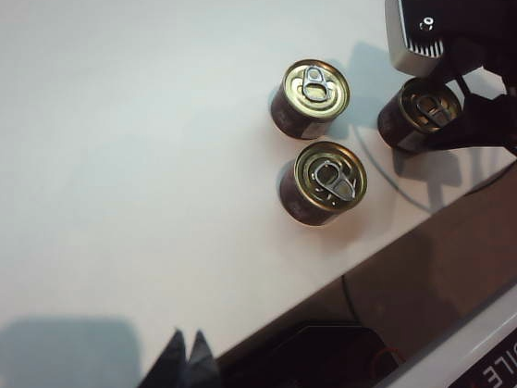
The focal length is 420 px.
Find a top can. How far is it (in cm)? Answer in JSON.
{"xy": [316, 88], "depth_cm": 32.2}
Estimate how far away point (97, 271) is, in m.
0.275
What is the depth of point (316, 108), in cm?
31.4
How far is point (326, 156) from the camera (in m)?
0.301
